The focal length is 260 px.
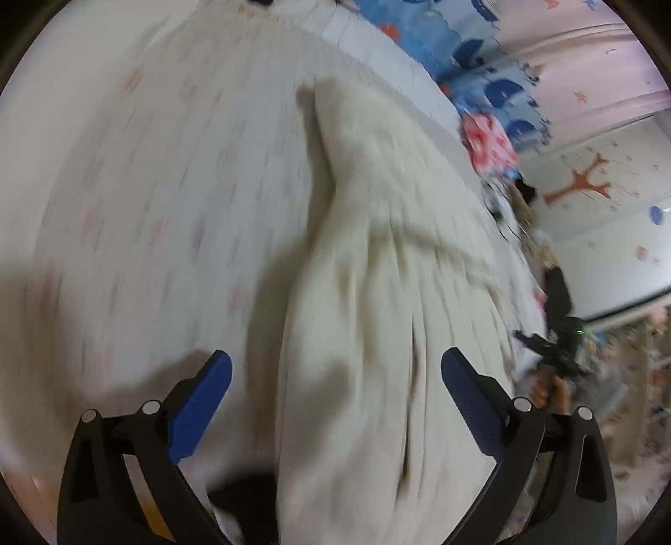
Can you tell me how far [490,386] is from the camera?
0.077 m

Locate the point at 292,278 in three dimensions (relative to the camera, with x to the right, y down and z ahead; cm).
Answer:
(-3.2, -0.3, 19.4)

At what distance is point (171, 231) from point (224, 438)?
0.425 feet

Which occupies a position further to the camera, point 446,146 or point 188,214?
point 446,146

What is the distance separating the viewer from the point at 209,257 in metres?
0.151

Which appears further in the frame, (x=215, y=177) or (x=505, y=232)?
(x=505, y=232)

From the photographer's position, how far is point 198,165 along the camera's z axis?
0.161 meters

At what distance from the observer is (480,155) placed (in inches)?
33.93

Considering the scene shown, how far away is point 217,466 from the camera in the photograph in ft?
0.372

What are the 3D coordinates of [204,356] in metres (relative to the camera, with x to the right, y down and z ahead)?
(-0.074, 0.042, 0.129)

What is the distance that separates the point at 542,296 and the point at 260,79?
4.429 ft

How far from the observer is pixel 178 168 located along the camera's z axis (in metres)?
0.148

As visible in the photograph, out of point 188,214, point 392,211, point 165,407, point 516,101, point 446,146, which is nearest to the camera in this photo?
point 165,407

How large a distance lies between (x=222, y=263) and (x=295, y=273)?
5.9 centimetres

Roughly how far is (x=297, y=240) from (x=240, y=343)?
96 mm

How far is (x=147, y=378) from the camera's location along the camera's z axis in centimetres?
10.4

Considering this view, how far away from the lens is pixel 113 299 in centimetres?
9.9
